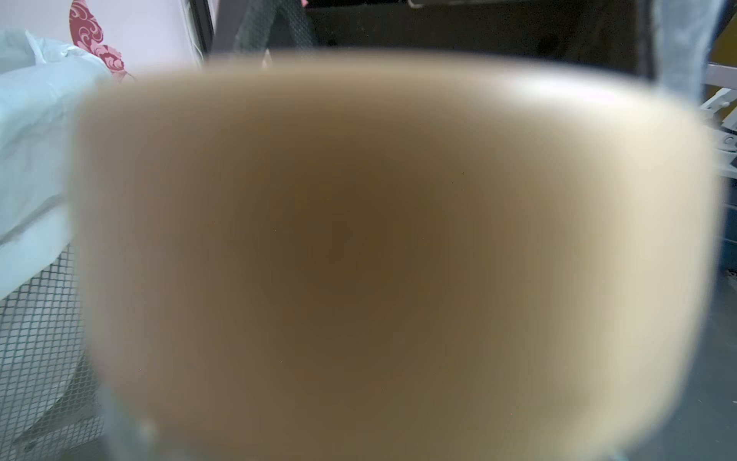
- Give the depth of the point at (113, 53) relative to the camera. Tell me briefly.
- Estimated at 53.8 centimetres.
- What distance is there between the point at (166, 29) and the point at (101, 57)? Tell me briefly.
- That's roughly 16.9 centimetres.
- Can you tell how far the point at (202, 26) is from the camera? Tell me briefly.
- Maybe 67.6 centimetres.
